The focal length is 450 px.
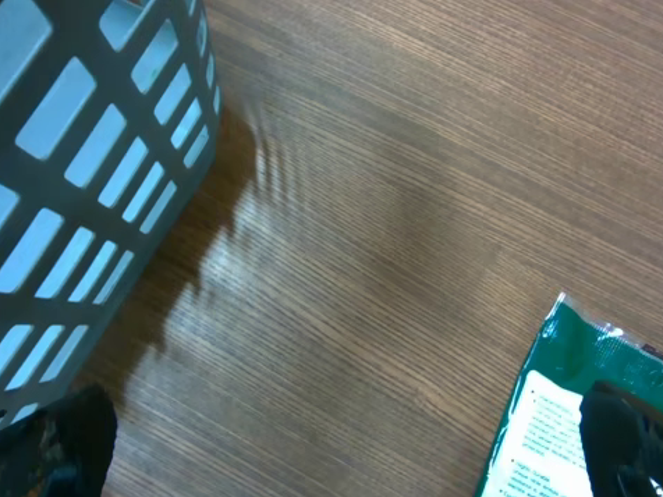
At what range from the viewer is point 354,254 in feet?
0.859

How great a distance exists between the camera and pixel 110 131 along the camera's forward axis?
0.171m

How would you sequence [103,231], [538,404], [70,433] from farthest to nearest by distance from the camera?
[538,404]
[103,231]
[70,433]

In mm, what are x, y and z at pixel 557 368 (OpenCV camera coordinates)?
(124, 66, 241)

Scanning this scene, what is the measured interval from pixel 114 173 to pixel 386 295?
149mm

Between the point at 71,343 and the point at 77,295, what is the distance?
1.22 inches

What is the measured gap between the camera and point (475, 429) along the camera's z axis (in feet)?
0.778

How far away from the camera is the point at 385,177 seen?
0.273 meters

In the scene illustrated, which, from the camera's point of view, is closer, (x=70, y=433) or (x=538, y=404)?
(x=70, y=433)

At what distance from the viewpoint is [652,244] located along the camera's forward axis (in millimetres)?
260

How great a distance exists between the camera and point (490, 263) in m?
0.259

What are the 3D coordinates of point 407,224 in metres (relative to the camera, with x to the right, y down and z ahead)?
(0.045, -0.014, 0.266)

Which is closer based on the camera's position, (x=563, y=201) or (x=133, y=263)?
(x=133, y=263)

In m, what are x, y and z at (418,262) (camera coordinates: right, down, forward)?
(0.051, 0.008, 0.260)

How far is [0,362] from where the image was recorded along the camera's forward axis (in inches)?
6.70

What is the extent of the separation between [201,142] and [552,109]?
0.217 metres

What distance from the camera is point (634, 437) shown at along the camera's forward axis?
2.86 inches

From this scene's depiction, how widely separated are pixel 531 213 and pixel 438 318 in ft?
0.283

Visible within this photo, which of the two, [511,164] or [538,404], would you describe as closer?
[538,404]

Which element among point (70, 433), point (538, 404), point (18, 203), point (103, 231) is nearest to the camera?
point (70, 433)

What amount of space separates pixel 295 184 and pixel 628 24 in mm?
254

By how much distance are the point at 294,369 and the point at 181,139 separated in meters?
0.132

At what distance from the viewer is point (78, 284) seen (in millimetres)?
198
